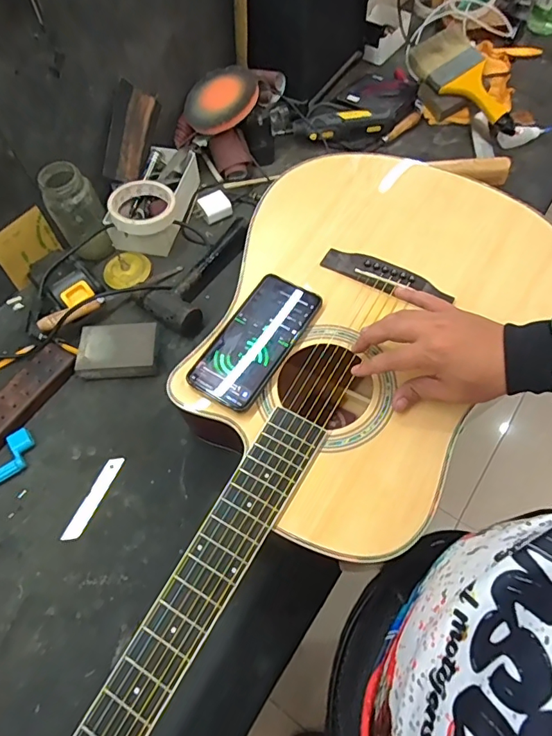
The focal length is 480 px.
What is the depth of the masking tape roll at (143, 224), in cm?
69.1
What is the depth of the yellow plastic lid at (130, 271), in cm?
71.6
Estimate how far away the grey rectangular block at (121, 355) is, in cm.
63.6
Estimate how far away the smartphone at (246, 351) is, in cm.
51.4
